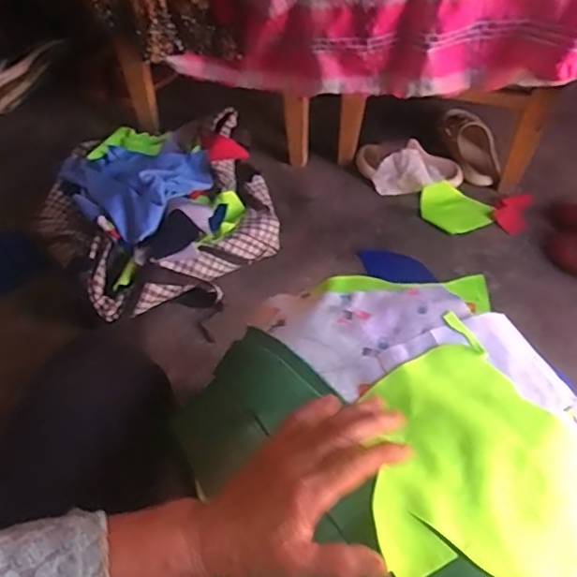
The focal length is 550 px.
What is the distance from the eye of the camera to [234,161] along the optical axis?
45.37 inches

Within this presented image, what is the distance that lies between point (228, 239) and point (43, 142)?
584 mm

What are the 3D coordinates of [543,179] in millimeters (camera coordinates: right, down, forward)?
(563, -241, 1215)

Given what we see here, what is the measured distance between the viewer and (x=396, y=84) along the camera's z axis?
2.939 feet

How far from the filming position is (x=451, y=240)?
115.4cm

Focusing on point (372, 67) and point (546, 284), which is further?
point (546, 284)

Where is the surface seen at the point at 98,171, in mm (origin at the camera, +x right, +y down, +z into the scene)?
(-382, -235, 1108)

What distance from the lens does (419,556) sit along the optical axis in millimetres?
403

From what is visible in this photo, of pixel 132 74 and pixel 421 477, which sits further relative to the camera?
pixel 132 74

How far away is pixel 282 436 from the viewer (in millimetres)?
404

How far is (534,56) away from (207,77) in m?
0.555

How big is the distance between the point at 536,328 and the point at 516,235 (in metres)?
0.221

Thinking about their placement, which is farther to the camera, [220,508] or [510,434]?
[510,434]

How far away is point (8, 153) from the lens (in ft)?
4.217

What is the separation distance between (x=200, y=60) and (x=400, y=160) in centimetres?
45.0

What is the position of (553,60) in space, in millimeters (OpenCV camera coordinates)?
(377, -325, 786)

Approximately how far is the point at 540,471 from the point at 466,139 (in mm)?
921

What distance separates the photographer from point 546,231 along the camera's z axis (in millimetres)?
1129

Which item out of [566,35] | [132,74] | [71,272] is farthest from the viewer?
[132,74]

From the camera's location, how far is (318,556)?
1.126 feet

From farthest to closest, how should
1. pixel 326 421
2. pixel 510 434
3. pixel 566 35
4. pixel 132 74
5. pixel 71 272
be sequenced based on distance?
pixel 132 74, pixel 71 272, pixel 566 35, pixel 510 434, pixel 326 421

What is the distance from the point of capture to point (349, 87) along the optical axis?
0.918m

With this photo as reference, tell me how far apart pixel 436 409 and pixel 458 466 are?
4.9 cm
